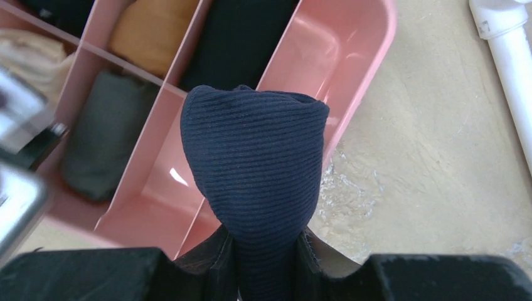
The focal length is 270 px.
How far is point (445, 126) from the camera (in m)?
0.274
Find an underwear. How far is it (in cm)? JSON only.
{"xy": [257, 163], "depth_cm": 9.5}
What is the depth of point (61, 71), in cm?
19.5
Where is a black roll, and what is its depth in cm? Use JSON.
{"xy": [241, 37], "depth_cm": 18.3}
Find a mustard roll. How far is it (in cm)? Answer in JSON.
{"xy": [150, 28], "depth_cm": 19.1}
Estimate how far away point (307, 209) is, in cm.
10.7
